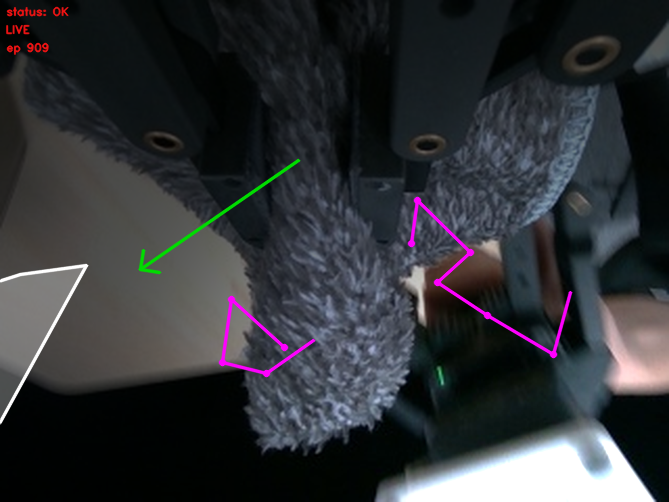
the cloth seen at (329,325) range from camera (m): 0.086
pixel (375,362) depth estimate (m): 0.091
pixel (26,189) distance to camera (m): 0.338
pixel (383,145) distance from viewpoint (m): 0.072
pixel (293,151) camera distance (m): 0.078
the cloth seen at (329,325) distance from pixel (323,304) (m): 0.005
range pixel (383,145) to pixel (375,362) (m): 0.044
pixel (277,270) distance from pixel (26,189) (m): 0.328
